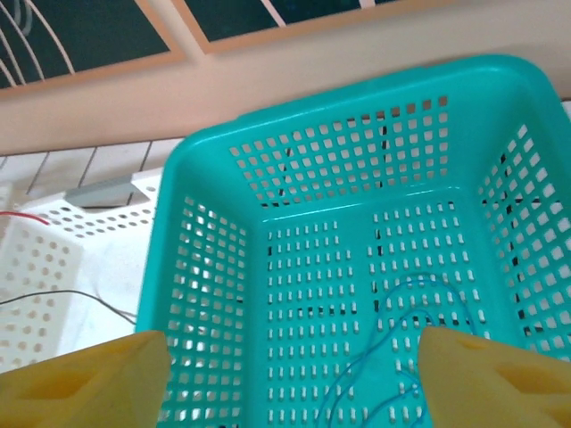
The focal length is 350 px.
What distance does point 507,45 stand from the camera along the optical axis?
28.1 cm

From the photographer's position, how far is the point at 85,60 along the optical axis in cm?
36.2

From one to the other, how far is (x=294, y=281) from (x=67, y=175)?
384 millimetres

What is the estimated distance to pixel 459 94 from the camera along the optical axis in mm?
233

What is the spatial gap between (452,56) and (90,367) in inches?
13.24

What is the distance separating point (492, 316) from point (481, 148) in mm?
120

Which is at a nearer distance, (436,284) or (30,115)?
(436,284)

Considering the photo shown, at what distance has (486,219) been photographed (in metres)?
0.266

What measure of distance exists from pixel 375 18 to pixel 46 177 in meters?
0.487

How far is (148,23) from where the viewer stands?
0.312 m

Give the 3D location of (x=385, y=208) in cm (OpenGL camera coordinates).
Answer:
(8.8, 0.8, -30.9)

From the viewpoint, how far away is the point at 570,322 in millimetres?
187

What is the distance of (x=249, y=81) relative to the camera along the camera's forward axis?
356mm

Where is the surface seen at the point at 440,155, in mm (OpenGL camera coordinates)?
(121, 49, -275)

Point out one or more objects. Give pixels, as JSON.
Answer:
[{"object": "blue cable", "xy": [393, 330]}]

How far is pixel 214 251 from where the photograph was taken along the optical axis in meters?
0.284

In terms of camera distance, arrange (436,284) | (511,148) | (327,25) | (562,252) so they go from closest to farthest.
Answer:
(562,252)
(511,148)
(436,284)
(327,25)

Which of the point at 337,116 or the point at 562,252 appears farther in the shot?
the point at 337,116
